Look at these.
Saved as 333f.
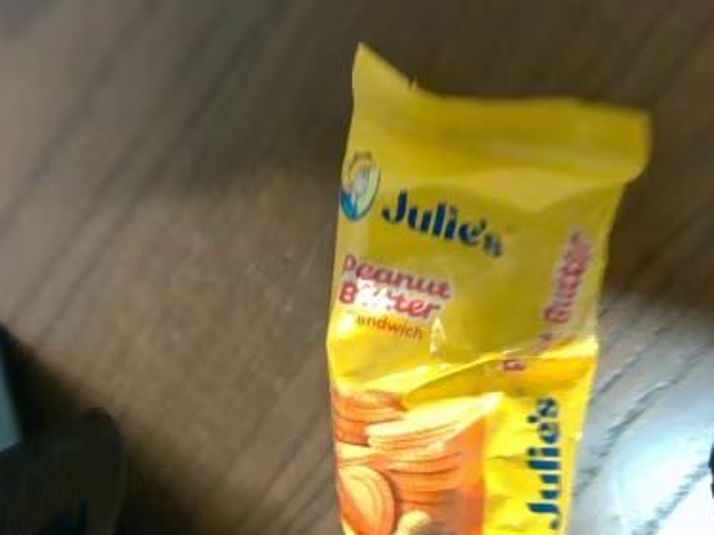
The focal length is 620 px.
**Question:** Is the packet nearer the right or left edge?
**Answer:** right

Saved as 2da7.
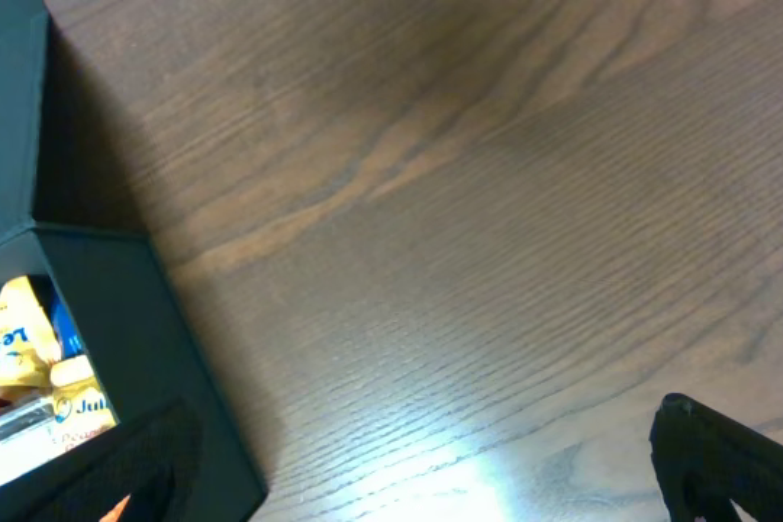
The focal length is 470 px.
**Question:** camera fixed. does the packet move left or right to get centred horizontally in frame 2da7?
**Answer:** right

